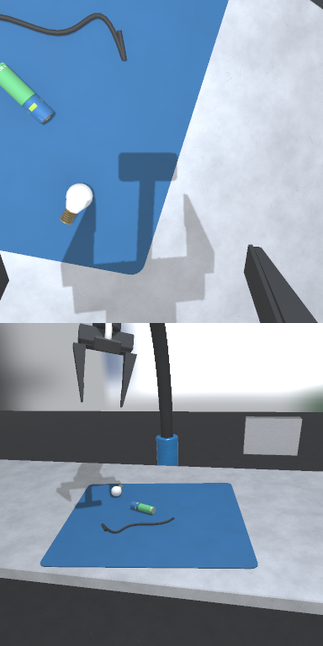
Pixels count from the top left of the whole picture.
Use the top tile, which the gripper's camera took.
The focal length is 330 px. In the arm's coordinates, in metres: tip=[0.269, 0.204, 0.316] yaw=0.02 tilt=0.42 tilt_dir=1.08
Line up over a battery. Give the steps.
Battery: pixel (21, 92)
Going straight down, the gripper lands at: (92, 161)
Error right in the image ≈ -0.065 m
Error up in the image ≈ 0.073 m
Image right, in the arm's axes = (cos(yaw), sin(yaw)) = (cos(0.02), sin(0.02)) = (1.000, 0.020)
Image up, in the arm's axes = (-sin(yaw), cos(yaw)) = (-0.020, 1.000)
Move = error right * image right + error up * image up = -0.065 * (1.000, 0.020) + 0.073 * (-0.020, 1.000) = (-0.066, 0.072) m
New position = tip + move = (0.269, 0.204) + (-0.066, 0.072) = (0.203, 0.276) m
Length of the move = sqrt((-0.066)^2 + 0.072^2) = 0.098 m
Lined up before moving (within 0.02 m)? 0.098 >= 0.02, so no
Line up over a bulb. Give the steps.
Bulb: pixel (76, 202)
Going straight down, the gripper lands at: (92, 161)
Error right in the image ≈ -0.020 m
Error up in the image ≈ -0.037 m
Image right, in the arm's axes = (cos(yaw), sin(yaw)) = (cos(0.02), sin(0.02)) = (1.000, 0.020)
Image up, in the arm's axes = (-sin(yaw), cos(yaw)) = (-0.020, 1.000)
Move = error right * image right + error up * image up = -0.020 * (1.000, 0.020) + (-0.037) * (-0.020, 1.000) = (-0.019, -0.037) m
New position = tip + move = (0.269, 0.204) + (-0.019, -0.037) = (0.250, 0.167) m
Length of the move = sqrt((-0.019)^2 + (-0.037)^2) = 0.042 m
Lined up before moving (within 0.02 m)? 0.042 >= 0.02, so no
